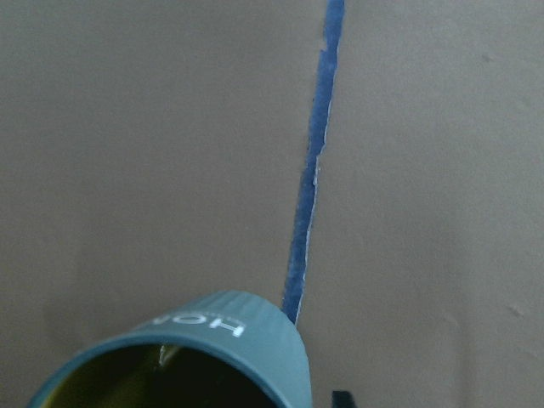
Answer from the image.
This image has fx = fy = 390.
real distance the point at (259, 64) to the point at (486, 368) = 7.4 inches.
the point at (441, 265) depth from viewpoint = 7.5 inches.
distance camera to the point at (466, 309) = 7.4 inches.
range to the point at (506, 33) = 7.8 inches.
